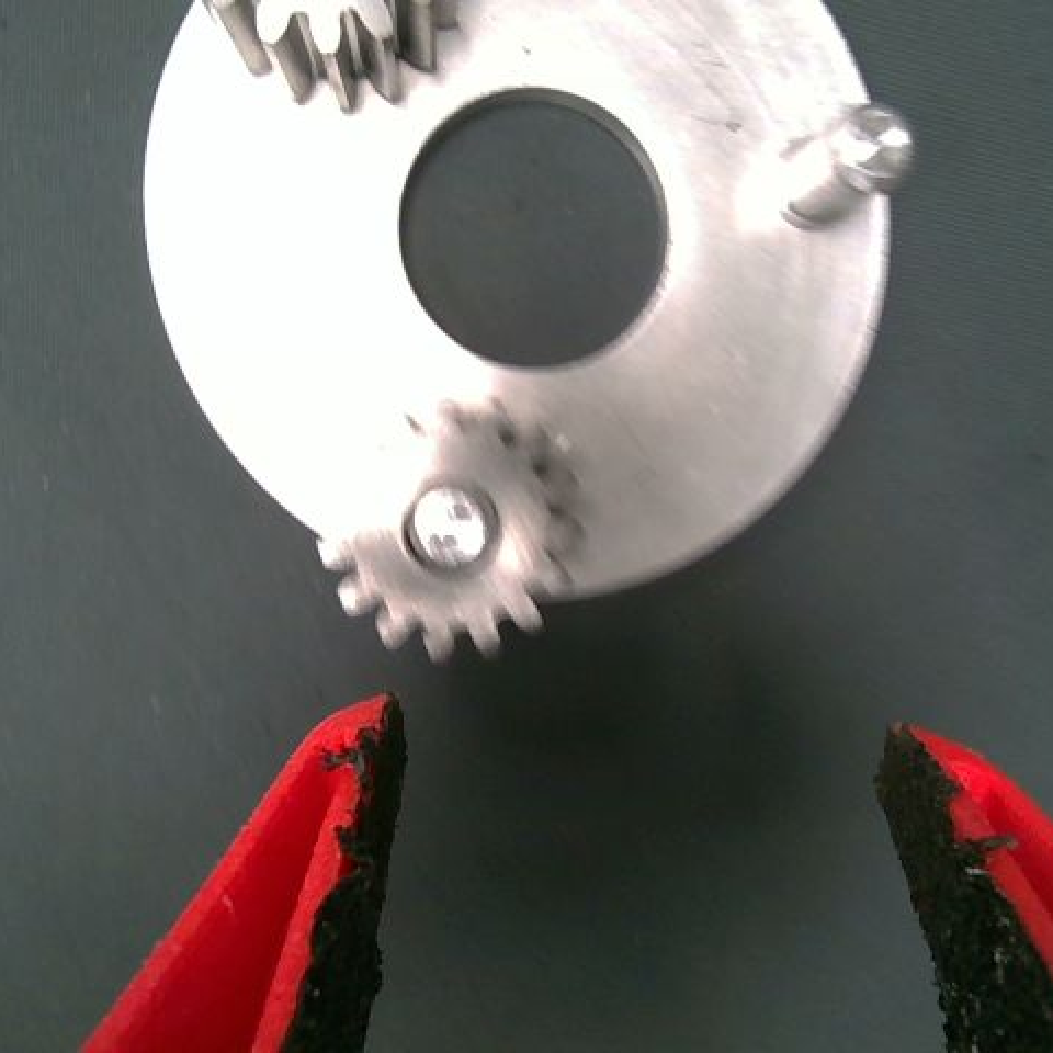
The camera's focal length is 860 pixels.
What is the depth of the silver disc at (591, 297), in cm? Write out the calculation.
Real size ≈ 13.5 cm
Opposite edges: (159, 297), (880, 297)
Size in pixels = 880 − 159 = 721 px
Depth = focal length × real size ÷ size in pixels = 860 × 13.5 ÷ 721 = 16.1 cm
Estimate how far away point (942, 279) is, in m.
0.177
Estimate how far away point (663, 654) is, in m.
0.179
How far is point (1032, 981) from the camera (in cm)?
6.6
